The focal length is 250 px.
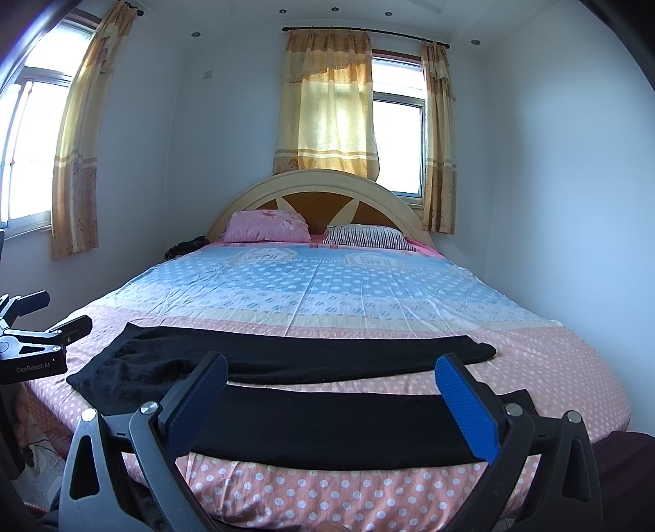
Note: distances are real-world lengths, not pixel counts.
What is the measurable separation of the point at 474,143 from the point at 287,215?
1.747 m

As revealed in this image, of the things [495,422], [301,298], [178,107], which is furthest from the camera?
[178,107]

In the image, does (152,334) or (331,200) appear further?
(331,200)

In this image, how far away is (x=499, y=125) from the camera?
1522 millimetres

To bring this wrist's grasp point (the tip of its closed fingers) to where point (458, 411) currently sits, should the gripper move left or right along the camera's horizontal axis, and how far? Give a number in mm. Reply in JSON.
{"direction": "right", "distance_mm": 53}

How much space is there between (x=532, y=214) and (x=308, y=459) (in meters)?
1.980

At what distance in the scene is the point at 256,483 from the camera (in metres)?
0.205

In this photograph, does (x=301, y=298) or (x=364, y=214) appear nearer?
(x=301, y=298)

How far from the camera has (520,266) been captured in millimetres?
1524

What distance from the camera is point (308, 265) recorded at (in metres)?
1.128

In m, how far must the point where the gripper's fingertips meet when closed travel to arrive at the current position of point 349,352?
0.371

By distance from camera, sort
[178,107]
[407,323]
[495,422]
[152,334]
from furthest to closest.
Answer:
[178,107]
[407,323]
[152,334]
[495,422]

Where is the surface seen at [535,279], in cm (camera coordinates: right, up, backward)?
(145.1, 1.7, -135.0)

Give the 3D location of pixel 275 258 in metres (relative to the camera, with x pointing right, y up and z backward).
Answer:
(-0.262, 0.113, -1.210)

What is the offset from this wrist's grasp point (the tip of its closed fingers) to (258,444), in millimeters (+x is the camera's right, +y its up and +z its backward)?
(-88, -161, -124)

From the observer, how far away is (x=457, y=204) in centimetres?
189.6

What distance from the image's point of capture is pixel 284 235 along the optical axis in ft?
5.159

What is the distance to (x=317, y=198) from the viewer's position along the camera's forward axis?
189.4cm

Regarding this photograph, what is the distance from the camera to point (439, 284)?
94.8cm

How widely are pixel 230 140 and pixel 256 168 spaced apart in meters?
0.367

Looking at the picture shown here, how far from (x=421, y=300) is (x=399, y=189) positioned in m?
1.528

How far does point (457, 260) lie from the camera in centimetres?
202.5

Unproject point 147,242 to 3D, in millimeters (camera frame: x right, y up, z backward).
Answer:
(-1530, 333, -1704)

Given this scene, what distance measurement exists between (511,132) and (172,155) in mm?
2963

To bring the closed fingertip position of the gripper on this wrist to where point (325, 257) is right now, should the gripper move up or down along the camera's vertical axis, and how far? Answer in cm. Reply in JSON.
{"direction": "up", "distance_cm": 16.0}

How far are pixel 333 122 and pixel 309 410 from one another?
2046 millimetres

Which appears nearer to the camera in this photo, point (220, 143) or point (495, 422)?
point (495, 422)
